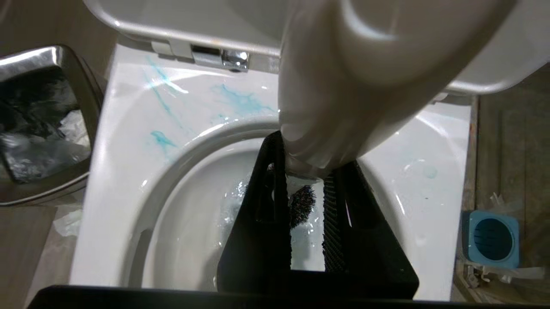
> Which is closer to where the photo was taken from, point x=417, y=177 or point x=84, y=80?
point x=417, y=177
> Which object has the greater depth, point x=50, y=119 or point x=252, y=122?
point x=50, y=119
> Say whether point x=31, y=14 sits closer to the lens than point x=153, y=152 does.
no
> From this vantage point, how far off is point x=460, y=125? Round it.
roughly 30 cm
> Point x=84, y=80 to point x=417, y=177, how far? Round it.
roughly 47 cm
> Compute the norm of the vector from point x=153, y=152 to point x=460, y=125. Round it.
roughly 33 cm
